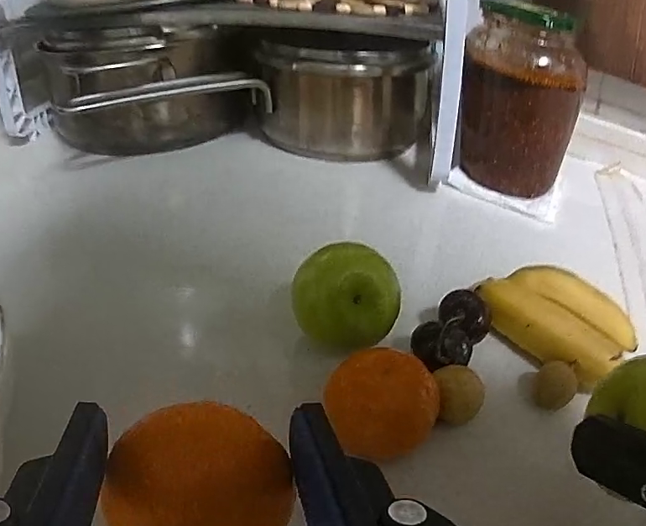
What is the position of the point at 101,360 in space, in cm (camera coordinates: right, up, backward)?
(-10.5, -4.7, -22.9)

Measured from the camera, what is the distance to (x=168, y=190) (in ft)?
1.203

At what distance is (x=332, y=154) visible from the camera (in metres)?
0.412

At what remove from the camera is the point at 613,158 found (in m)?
0.464

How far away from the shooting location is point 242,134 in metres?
0.456

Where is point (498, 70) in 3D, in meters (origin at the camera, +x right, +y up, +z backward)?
(0.131, 0.134, -0.335)

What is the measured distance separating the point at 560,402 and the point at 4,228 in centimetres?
36.4

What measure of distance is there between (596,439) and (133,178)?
0.359 m

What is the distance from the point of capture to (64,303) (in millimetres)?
259

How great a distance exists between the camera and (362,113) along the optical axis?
1.282 feet

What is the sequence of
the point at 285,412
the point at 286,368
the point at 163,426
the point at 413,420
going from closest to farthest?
the point at 163,426 < the point at 413,420 < the point at 285,412 < the point at 286,368

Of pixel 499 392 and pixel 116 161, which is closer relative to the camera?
pixel 499 392

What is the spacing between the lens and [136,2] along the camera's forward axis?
1.120 feet

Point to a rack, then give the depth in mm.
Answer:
[218, 15], 333 mm

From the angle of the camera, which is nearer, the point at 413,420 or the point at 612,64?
the point at 413,420

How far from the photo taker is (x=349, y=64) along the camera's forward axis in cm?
35.8

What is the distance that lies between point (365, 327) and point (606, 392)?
4.35 inches

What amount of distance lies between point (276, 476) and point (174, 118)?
353 millimetres
